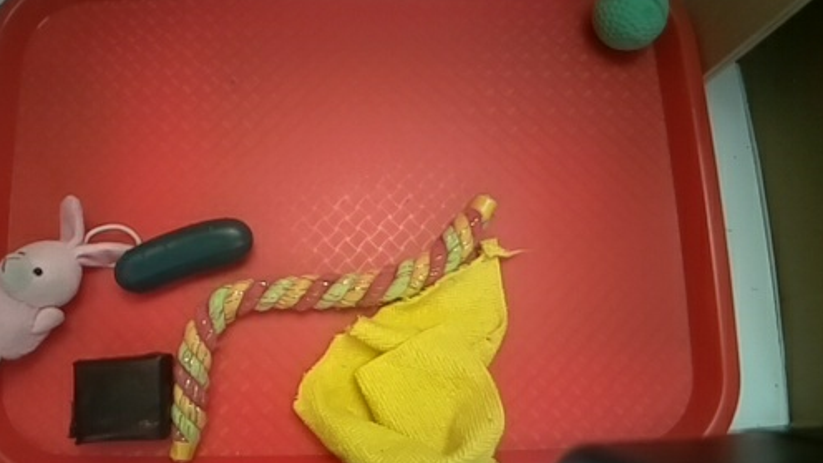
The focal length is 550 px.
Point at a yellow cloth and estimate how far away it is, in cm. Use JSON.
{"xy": [410, 400], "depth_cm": 25.9}
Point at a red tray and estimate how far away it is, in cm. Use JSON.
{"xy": [336, 53], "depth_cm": 29.8}
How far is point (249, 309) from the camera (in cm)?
27.5
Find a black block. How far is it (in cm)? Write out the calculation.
Location: (121, 397)
Edges: (73, 401), (171, 396)
Span in pixels = sqrt((171 - 73)**2 + (401 - 396)**2) = 98 px
Actual span ~ 4.8 cm
Distance from the camera = focal length * actual span / span in pixels = 550 * 4.8 / 98 = 26.9 cm
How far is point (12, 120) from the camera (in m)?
0.295
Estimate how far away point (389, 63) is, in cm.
29.7
